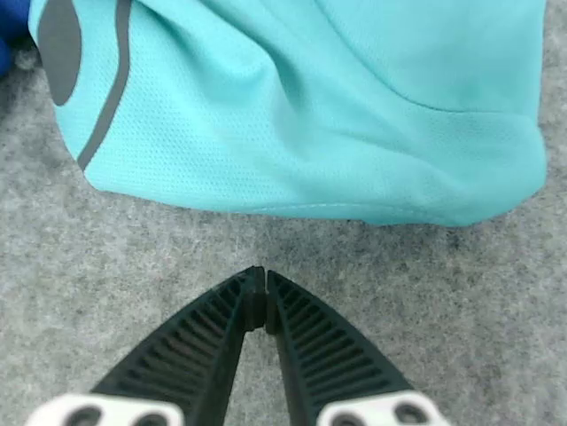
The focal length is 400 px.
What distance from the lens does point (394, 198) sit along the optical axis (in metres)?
0.112

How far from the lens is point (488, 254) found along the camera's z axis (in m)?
0.140

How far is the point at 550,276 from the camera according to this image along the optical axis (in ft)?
0.458

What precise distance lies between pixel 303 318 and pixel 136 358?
0.134 feet

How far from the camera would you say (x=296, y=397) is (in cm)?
8.2

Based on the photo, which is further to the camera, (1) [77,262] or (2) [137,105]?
(1) [77,262]

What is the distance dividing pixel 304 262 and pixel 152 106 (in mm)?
70

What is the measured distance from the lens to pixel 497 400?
135 mm

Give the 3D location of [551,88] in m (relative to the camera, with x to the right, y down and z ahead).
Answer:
(0.095, -0.046, 0.147)

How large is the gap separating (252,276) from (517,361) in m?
0.095

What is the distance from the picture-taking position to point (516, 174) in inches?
4.65

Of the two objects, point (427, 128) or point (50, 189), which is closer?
point (427, 128)

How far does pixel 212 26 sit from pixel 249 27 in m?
0.011

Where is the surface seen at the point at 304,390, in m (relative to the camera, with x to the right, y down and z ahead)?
(0.002, 0.035, 0.080)

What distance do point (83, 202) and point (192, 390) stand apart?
0.091 metres

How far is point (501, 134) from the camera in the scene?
120mm

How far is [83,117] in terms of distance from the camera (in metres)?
0.109

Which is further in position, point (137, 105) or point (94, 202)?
point (94, 202)

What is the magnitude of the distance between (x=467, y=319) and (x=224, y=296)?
0.084 m

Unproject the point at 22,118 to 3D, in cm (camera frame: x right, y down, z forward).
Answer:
(-9.7, -3.4, 14.4)

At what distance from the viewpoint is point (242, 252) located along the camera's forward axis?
0.458ft
